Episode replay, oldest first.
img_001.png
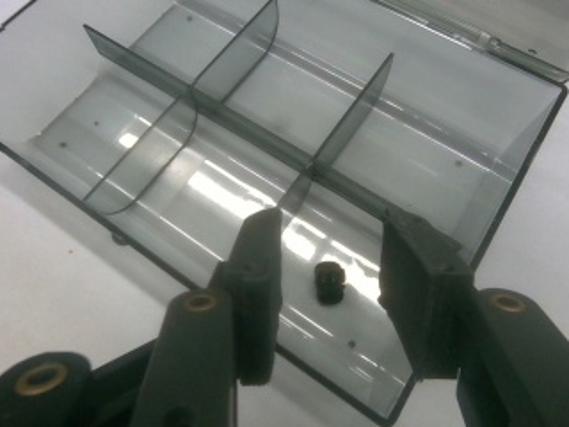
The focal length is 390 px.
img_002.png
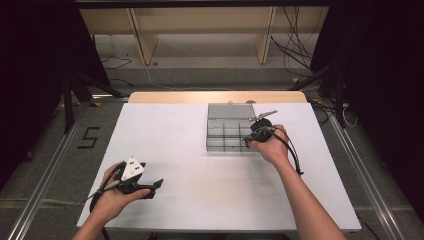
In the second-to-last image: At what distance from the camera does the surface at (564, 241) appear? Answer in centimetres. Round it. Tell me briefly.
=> Close to 15 cm.
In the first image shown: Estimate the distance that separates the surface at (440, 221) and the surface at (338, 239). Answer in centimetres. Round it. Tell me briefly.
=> Roughly 4 cm in a straight line.
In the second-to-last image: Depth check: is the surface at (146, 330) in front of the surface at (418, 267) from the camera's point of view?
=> No.
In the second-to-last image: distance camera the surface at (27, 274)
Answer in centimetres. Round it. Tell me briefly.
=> Maybe 16 cm.
